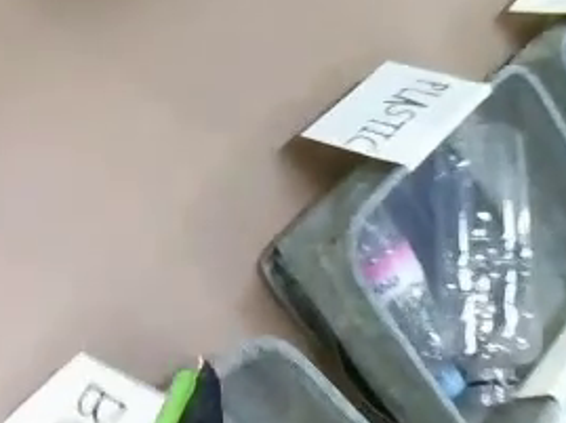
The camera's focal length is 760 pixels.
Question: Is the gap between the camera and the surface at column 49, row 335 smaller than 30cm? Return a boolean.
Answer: false

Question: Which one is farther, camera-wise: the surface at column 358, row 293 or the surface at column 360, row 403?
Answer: the surface at column 360, row 403

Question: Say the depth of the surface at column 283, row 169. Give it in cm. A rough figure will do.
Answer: ~60cm

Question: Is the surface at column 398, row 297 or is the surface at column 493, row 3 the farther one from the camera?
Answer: the surface at column 493, row 3

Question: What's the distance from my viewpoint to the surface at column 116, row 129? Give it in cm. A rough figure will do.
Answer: ~53cm

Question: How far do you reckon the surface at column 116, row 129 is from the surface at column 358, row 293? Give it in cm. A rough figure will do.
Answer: ~21cm

